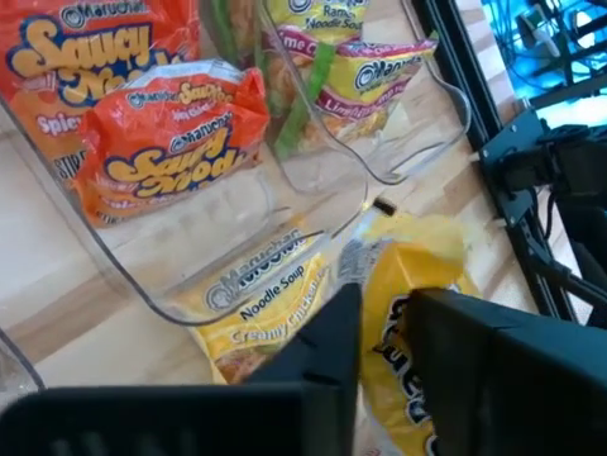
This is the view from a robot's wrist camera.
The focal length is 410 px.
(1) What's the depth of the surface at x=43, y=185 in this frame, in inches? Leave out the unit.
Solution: 11.0
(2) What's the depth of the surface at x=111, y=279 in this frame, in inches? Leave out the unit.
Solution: 11.6
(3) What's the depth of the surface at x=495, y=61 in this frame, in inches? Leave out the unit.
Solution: 25.8
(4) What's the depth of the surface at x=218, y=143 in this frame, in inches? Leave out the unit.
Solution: 10.3
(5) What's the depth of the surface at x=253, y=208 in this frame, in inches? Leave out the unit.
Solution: 14.4
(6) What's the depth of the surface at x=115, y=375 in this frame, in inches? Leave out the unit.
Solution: 11.3
